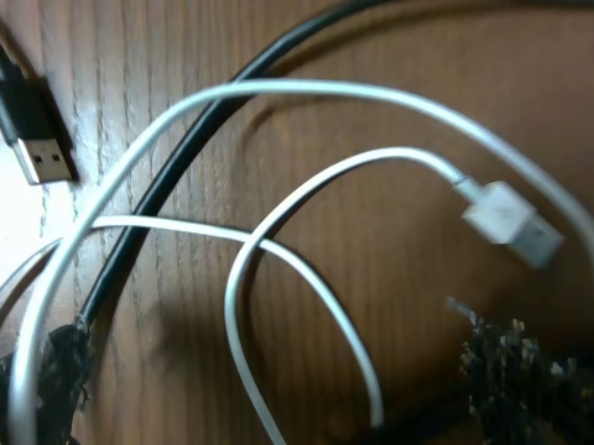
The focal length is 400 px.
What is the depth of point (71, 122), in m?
0.12
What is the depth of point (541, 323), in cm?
12.2
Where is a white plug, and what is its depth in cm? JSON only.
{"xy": [503, 216], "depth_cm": 11.8}
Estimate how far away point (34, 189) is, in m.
0.12
